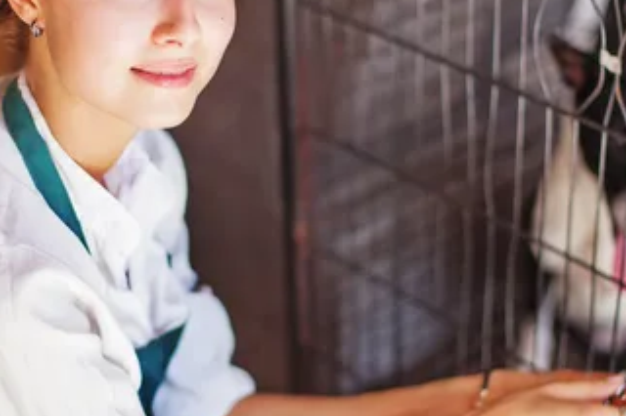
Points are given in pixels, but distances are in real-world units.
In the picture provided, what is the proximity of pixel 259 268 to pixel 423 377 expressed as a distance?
338mm

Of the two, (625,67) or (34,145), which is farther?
(625,67)

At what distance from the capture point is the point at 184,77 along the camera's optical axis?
1.34 metres

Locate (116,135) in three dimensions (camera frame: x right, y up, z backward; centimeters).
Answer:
(-19, 7, -146)

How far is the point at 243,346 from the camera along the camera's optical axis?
2.20 metres

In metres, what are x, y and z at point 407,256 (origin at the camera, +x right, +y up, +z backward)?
(0.14, -0.07, -2.18)

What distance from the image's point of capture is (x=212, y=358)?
1.70m

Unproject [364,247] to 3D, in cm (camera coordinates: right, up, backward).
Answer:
(7, -6, -214)

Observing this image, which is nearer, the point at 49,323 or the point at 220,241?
the point at 49,323

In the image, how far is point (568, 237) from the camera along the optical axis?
178 cm

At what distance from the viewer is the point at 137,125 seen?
1386mm

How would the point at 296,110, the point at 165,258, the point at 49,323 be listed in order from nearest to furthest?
the point at 49,323
the point at 165,258
the point at 296,110

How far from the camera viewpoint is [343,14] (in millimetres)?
1822

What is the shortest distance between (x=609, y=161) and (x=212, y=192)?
54 cm

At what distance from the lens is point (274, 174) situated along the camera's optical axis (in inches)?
80.0

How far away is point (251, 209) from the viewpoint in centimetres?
206

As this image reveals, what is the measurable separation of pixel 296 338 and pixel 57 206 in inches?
31.2

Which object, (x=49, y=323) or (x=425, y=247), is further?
(x=425, y=247)

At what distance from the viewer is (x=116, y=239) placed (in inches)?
57.5

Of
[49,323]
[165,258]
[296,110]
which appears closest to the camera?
[49,323]

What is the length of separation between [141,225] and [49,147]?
0.18m

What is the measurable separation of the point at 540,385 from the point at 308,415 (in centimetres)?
29

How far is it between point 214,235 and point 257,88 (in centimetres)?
25
